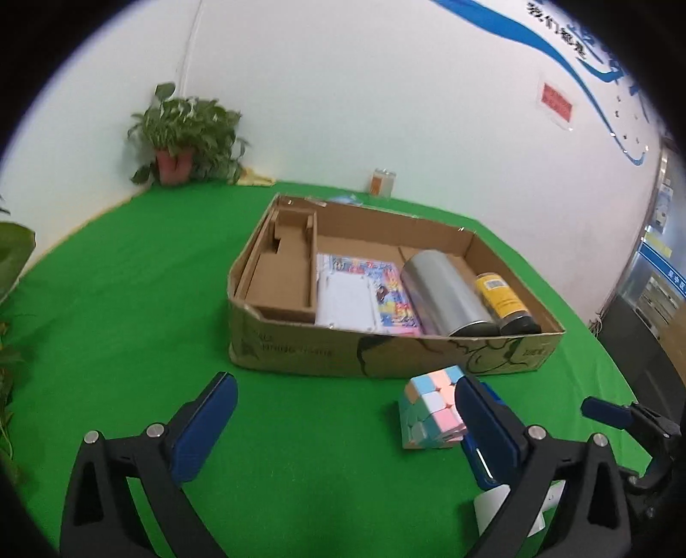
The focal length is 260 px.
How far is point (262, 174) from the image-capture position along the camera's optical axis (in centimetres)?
92.1

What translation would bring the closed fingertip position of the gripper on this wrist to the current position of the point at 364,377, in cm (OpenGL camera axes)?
(2.1, -5.4, -13.9)

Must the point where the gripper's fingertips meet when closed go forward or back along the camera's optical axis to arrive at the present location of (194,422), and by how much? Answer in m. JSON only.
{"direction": "back", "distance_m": 0.063}

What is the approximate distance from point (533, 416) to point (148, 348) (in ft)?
1.592

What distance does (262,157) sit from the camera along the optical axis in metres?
0.878

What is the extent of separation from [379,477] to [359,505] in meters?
0.032

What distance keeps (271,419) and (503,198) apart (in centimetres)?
121.2

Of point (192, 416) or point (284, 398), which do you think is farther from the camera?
point (284, 398)

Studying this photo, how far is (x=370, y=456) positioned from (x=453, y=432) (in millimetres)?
76

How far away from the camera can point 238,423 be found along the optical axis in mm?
201

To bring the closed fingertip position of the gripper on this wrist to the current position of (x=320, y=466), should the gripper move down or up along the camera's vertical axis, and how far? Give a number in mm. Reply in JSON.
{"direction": "down", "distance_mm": 110}

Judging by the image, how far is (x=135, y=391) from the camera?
193mm

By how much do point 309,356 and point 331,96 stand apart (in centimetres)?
92.0

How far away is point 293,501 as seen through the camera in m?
0.156

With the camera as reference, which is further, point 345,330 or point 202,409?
point 345,330

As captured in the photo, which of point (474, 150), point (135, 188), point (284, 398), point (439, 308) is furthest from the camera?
point (474, 150)

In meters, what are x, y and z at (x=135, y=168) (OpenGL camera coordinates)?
(-0.732, 0.437, -0.617)

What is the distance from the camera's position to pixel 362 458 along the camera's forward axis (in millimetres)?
198

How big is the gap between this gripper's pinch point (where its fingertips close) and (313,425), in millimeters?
123

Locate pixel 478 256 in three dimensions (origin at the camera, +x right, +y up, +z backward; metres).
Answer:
(0.288, 0.082, -0.513)

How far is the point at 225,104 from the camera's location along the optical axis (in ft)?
2.370

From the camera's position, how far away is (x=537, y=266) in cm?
117.6

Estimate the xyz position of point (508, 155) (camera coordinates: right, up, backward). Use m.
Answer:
(0.698, 0.592, -0.844)

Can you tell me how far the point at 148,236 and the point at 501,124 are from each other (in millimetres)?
1253

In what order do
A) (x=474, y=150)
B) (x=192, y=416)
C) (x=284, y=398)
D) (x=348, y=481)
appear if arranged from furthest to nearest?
1. (x=474, y=150)
2. (x=284, y=398)
3. (x=348, y=481)
4. (x=192, y=416)

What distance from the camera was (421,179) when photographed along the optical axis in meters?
0.944
